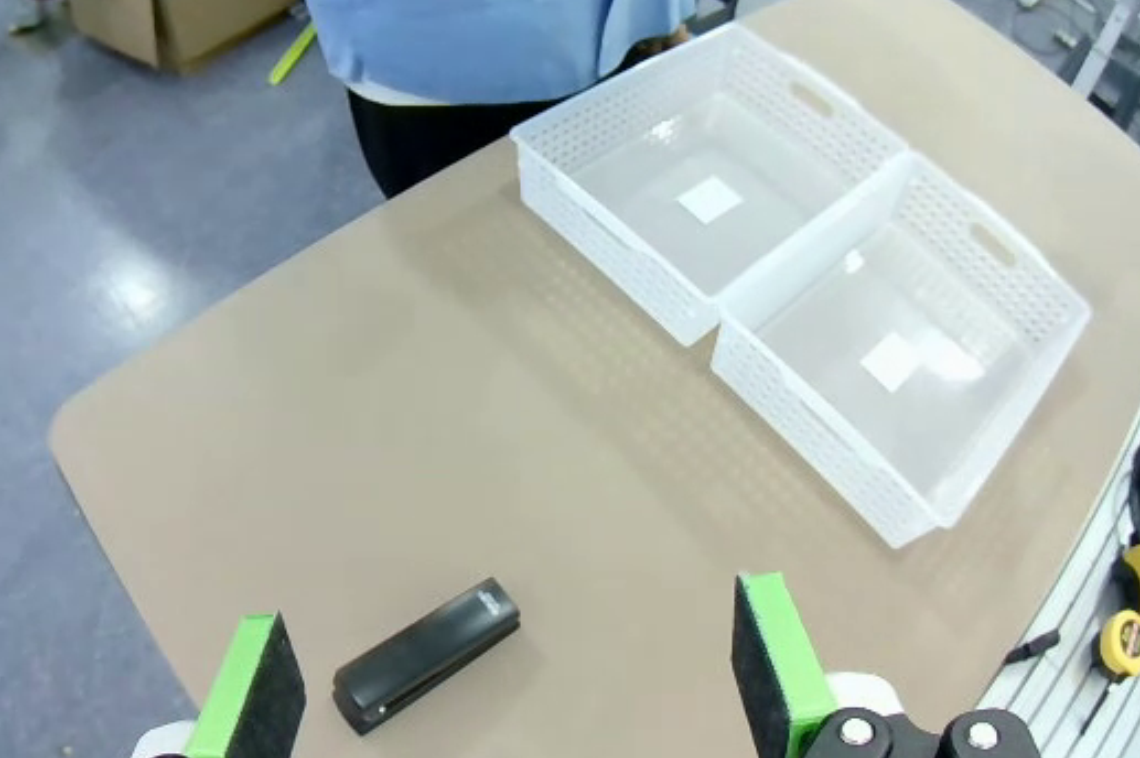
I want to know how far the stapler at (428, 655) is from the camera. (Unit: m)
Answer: 0.433 metres
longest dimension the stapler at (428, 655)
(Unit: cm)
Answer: 11.5 centimetres
